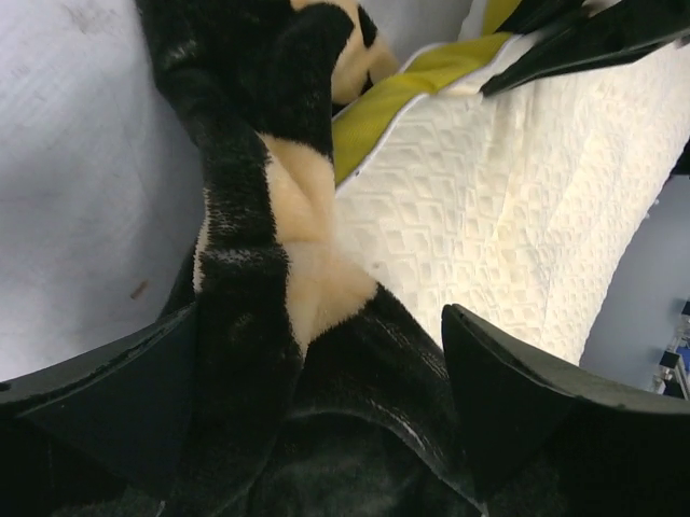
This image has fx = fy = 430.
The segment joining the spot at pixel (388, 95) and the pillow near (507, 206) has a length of 10.5cm.
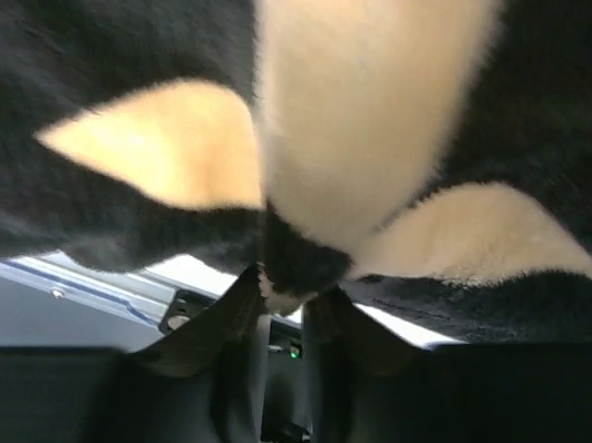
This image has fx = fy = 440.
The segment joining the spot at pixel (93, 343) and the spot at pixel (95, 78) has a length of 38.6cm.
